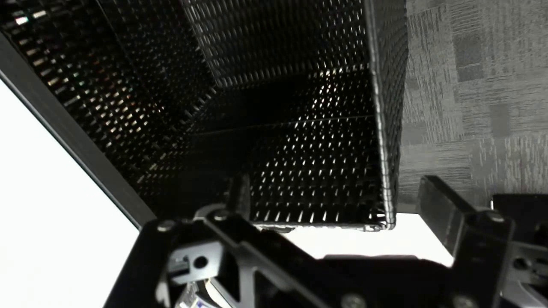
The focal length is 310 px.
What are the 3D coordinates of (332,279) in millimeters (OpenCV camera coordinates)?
(14, 30, 76)

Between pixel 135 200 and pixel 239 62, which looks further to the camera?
pixel 239 62

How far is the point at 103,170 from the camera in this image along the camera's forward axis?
23.5cm

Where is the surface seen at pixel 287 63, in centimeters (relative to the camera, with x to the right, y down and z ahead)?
(1.7, -14.5, 49.5)

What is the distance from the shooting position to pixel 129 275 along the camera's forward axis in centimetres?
8.5

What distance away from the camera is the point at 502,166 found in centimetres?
145.2

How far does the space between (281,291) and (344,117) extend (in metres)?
0.318

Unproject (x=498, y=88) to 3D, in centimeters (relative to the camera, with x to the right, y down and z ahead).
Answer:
(89.3, -26.7, 126.2)

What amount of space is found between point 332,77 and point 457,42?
103.0 cm

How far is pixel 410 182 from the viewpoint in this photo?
1713mm

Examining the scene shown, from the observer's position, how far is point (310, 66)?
48.2 cm

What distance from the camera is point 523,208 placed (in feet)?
4.792

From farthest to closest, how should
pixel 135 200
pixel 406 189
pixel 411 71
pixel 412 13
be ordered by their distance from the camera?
pixel 406 189 > pixel 411 71 > pixel 412 13 > pixel 135 200

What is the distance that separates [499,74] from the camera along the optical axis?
1229 mm

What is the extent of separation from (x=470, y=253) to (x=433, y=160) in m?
1.658

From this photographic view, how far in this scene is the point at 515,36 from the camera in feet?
3.715

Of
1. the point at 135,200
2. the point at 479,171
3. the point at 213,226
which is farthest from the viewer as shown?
the point at 479,171

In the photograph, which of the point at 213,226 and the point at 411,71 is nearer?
the point at 213,226

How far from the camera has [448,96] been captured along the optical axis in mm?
1358

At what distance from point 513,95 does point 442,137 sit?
0.321 meters

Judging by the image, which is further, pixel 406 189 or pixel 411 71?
pixel 406 189

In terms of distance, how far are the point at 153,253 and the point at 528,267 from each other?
129 mm

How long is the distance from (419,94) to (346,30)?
1.115m
